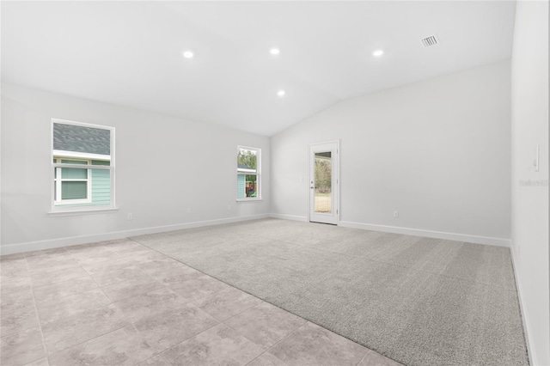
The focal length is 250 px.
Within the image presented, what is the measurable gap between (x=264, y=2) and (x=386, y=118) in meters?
3.51

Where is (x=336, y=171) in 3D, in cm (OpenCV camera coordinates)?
(148, -28, 604)

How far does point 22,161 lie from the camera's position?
146 inches

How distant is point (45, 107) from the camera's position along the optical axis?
3924 millimetres

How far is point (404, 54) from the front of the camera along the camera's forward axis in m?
3.92

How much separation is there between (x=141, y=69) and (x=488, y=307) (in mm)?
4992

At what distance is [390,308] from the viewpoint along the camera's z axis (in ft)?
6.68

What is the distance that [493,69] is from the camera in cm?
410

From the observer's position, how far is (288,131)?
7070mm

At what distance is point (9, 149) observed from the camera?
3.61m

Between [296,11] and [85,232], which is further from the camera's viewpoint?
[85,232]

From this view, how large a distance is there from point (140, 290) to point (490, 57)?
19.0ft

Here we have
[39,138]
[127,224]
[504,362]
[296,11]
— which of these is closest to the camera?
[504,362]

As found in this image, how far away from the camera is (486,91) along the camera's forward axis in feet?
13.6

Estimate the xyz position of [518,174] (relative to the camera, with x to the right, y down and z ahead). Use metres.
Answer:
(2.45, -0.08, 2.51)

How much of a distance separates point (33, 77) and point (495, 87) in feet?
23.2

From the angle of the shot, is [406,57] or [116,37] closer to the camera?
[116,37]

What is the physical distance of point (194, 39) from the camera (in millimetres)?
3365

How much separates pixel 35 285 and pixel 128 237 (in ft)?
7.28

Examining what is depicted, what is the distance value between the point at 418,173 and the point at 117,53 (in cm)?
535

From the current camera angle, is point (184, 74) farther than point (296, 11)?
Yes

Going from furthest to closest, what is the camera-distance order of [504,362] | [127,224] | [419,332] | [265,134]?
[265,134], [127,224], [419,332], [504,362]

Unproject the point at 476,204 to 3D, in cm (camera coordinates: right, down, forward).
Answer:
(339, 35, 421)
